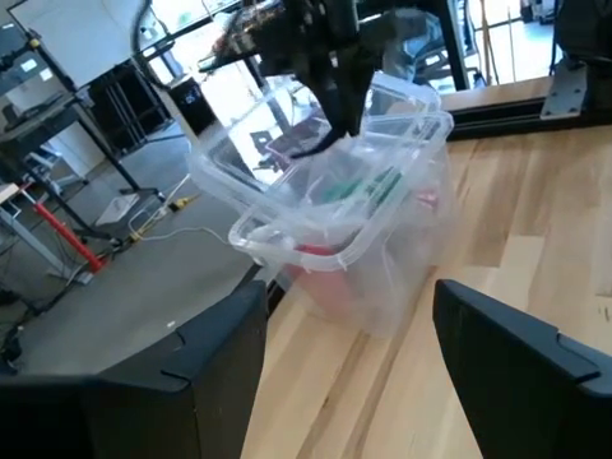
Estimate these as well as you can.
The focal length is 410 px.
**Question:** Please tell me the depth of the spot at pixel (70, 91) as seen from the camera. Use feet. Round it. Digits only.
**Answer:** 10

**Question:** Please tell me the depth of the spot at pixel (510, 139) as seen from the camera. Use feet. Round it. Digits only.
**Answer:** 2

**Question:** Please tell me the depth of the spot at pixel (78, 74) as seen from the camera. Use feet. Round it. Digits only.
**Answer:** 12

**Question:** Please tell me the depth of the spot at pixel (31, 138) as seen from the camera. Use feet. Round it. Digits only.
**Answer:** 9

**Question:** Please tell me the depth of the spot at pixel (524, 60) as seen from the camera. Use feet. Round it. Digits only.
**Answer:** 8

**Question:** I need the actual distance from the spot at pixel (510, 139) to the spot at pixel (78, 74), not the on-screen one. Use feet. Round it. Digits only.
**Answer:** 14

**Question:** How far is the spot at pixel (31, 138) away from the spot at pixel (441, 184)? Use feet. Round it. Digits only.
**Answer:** 10

